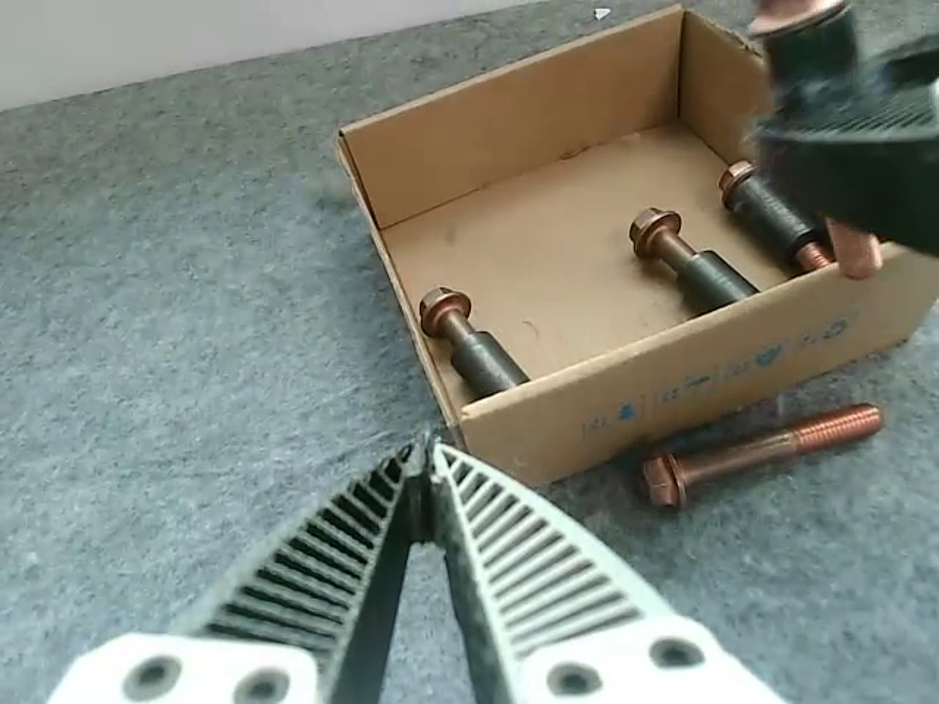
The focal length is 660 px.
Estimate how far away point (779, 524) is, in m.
0.190
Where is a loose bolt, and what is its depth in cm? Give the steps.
Location: (763, 453)
Opposite edges: (645, 486), (879, 427)
Apparent size = √((879 − 645)² + (486 − 427)²) = 241 px
Physical size ≈ 7.3 cm
Distance from the camera = focal length × physical size / apparent size = 660 × 7.3 / 241 = 20.0 cm
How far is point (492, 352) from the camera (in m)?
0.224
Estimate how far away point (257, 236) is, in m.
0.319
